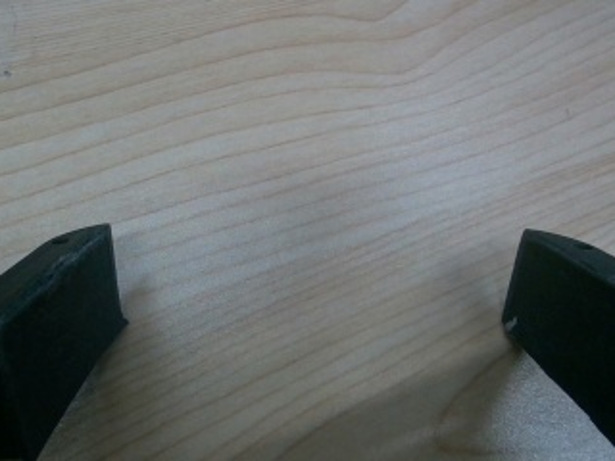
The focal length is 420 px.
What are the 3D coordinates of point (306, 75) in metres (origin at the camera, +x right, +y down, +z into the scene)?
(-0.001, -0.048, 0.130)

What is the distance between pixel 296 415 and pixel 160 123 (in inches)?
3.41

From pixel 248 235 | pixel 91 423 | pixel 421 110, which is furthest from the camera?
pixel 421 110

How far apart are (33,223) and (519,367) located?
123mm

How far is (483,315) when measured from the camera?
4.00 inches

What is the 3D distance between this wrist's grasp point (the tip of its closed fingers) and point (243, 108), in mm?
49

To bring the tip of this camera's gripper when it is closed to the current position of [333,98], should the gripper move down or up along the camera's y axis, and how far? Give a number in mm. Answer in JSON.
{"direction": "up", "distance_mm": 47}

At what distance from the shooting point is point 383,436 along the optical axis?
88 millimetres

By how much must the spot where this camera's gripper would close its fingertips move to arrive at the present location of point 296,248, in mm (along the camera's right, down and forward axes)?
(-3, -3, -9)

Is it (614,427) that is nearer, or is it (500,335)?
(614,427)

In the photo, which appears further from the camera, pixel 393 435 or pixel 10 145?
pixel 10 145

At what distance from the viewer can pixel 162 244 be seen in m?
0.103

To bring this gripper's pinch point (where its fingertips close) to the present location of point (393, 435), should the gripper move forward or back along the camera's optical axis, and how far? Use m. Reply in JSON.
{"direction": "back", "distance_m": 0.025}

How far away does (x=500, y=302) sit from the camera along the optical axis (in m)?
0.103

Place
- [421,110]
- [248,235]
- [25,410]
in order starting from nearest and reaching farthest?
1. [25,410]
2. [248,235]
3. [421,110]

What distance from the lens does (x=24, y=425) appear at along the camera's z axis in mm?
58

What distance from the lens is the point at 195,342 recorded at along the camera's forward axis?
9.3 centimetres

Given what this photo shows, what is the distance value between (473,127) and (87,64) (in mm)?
120

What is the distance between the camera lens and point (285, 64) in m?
0.132

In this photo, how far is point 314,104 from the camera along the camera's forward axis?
0.125 m

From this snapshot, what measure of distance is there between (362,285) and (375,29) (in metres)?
0.090

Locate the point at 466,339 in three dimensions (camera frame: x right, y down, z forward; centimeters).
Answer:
(3.6, 2.5, 9.9)

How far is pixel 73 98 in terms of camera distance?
120 millimetres

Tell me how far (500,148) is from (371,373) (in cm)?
7.5

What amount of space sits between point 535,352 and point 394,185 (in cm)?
5.1

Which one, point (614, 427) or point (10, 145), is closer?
point (614, 427)

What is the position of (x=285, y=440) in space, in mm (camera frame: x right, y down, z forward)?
(-5, 44, 86)
